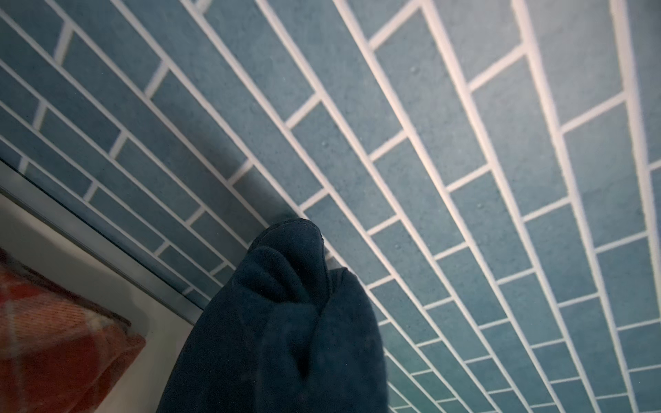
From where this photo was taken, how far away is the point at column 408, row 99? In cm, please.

17.7cm

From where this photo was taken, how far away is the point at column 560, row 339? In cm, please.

28.2cm

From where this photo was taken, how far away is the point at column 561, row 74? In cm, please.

15.8cm

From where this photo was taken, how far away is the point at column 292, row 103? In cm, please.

18.9cm

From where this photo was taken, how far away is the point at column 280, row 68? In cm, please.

17.8cm

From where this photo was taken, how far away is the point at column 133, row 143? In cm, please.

22.8cm

